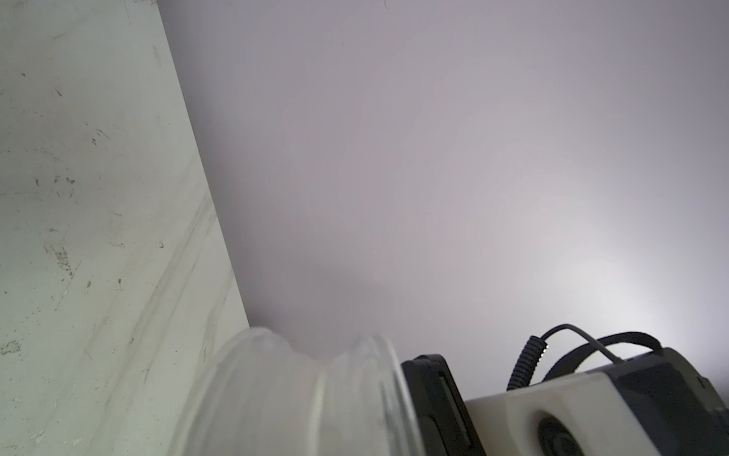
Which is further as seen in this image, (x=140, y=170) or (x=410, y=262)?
(x=410, y=262)

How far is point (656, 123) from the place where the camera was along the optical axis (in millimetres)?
673

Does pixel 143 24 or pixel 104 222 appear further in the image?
pixel 143 24

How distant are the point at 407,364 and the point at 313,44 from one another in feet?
1.998

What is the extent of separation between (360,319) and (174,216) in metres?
0.424

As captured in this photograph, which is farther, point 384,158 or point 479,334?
point 479,334

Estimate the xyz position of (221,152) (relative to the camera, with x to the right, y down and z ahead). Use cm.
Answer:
(-29.1, -14.2, 68.1)

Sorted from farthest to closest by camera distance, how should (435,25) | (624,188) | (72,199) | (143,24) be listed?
(624,188), (435,25), (143,24), (72,199)

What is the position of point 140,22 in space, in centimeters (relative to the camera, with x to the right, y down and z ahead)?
(-34.7, -29.7, 50.8)

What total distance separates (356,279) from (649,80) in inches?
23.03

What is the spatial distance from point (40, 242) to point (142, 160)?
197 mm

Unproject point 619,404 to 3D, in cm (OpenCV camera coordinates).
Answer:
(7.5, 5.0, 11.7)

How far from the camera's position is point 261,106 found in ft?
2.185

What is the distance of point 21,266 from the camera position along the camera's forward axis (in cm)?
25.5

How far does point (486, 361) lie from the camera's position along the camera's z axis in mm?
768

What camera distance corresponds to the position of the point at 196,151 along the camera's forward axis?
60.6 cm

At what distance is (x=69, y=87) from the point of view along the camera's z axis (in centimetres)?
34.6

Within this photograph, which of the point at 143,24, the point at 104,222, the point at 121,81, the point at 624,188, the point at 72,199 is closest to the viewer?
the point at 72,199

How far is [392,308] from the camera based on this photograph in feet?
2.448

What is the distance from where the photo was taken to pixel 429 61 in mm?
653

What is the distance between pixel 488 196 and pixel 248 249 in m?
0.484

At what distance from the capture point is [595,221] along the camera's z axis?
70.7 cm

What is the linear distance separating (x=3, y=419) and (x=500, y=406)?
1.083ft
